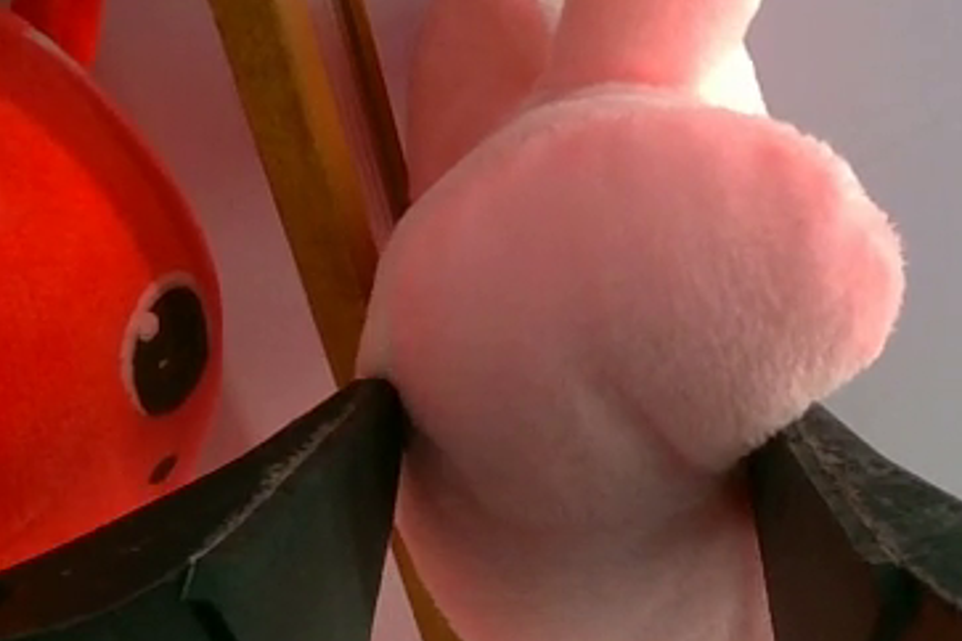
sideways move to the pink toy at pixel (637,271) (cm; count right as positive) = +0.9
